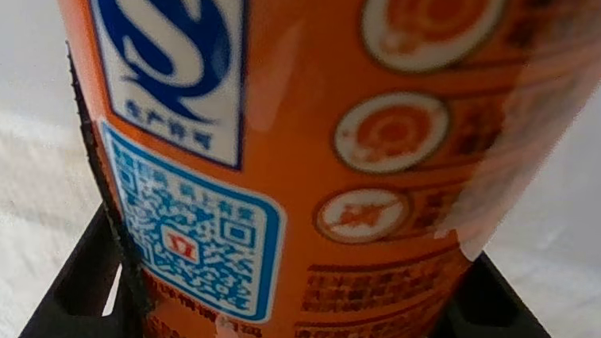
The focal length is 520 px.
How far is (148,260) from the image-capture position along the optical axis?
2.44 inches

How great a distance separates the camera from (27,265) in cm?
19.7

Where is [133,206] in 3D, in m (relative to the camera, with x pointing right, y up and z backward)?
(-0.019, -0.004, -0.058)

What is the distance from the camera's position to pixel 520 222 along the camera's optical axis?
0.662ft

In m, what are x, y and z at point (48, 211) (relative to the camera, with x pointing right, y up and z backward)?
(-0.113, -0.019, -0.217)

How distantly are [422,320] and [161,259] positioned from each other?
3.5 cm

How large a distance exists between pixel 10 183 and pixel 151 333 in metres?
0.189

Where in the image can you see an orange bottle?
[313, 135]

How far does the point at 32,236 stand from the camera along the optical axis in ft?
0.678

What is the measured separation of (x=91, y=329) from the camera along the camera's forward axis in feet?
0.226

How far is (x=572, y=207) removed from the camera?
0.635 ft

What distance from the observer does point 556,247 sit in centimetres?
20.2

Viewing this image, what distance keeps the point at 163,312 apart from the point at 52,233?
0.168 metres

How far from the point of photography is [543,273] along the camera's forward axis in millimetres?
209

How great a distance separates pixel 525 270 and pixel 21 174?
0.222m
